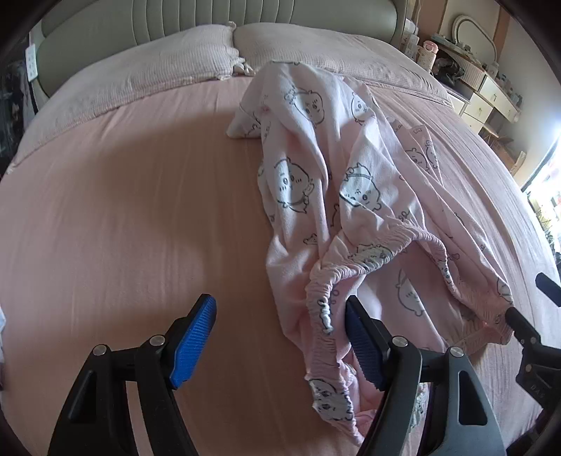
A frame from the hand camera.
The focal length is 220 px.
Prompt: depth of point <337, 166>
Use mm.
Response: Maybe 148mm.

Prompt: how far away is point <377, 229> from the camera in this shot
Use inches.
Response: The camera is 5.1in from point <377, 229>.

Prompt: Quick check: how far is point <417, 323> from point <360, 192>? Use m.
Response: Estimated: 0.107m.

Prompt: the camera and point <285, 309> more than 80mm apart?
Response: yep

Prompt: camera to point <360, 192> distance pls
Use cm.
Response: 14.5cm from the camera.

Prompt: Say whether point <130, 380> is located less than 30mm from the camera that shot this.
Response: nope

